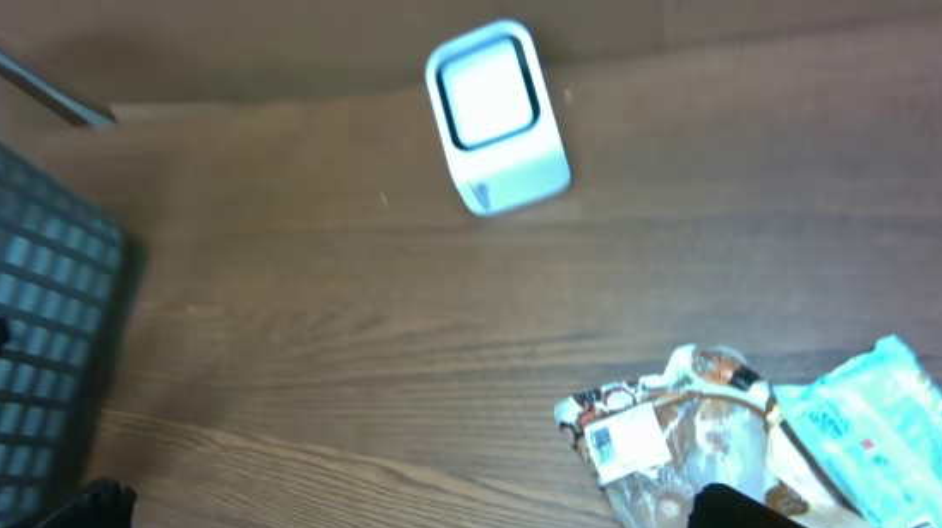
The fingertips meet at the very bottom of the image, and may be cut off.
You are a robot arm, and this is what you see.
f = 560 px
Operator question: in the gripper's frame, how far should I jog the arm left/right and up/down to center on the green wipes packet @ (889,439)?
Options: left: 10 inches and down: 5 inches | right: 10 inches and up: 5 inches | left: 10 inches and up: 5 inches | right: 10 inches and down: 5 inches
right: 10 inches and down: 5 inches

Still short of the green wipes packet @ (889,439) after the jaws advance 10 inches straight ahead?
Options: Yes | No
No

